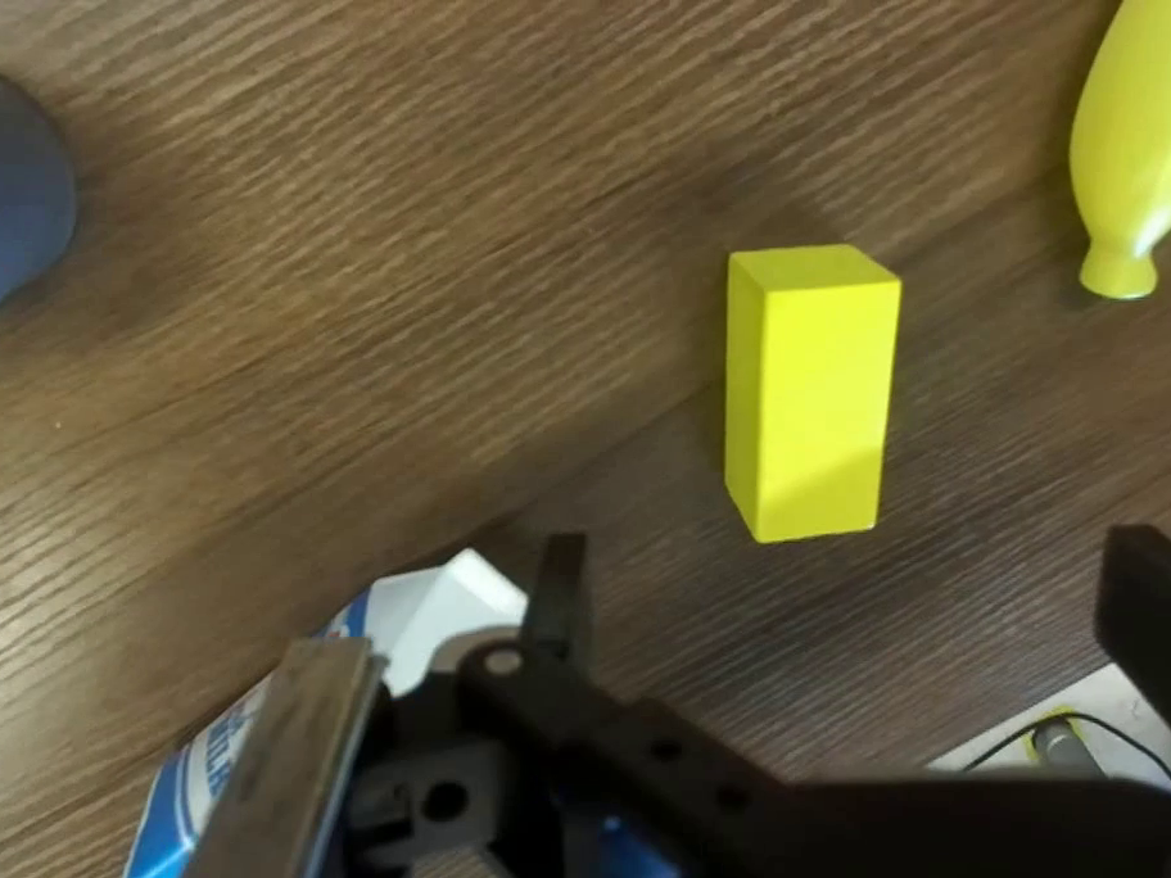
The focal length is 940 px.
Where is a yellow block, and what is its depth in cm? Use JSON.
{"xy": [810, 293], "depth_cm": 18.2}
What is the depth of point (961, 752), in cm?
30.7
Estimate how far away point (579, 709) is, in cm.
10.5
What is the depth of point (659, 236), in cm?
20.4
